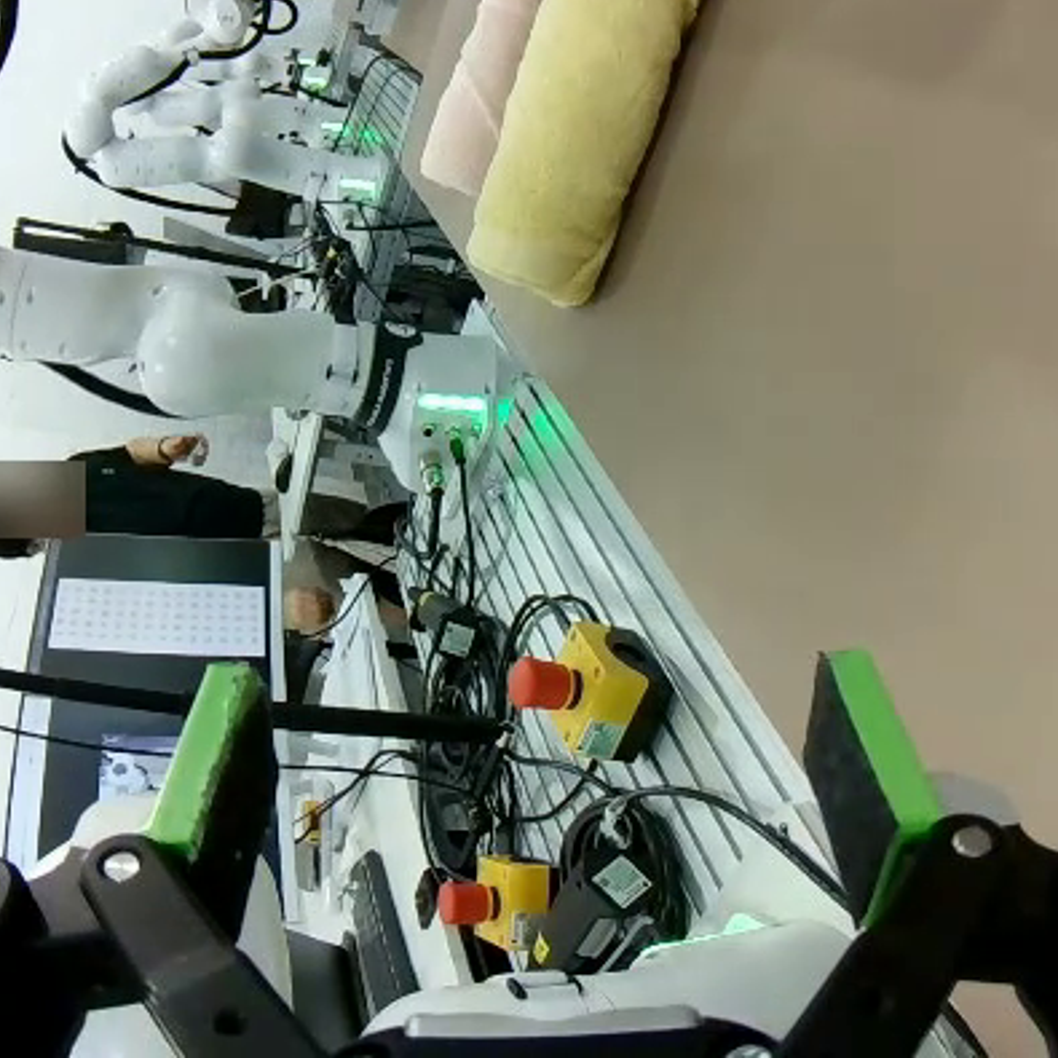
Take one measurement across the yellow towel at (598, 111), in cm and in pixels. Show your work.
Actual size ≈ 8.2 cm
Opposite edges: (514, 82), (654, 130)
Size in the image = √((654 − 514)² + (130 − 82)²) = 148 px
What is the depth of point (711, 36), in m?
0.48
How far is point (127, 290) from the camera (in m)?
0.92
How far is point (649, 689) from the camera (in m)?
0.67
